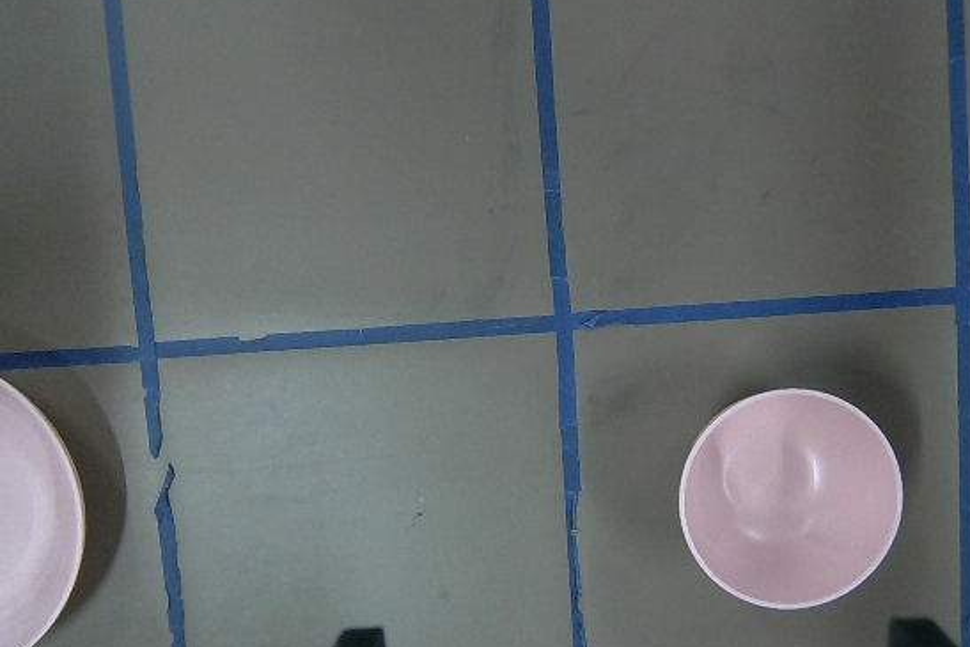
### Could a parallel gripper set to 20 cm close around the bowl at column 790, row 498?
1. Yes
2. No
1.

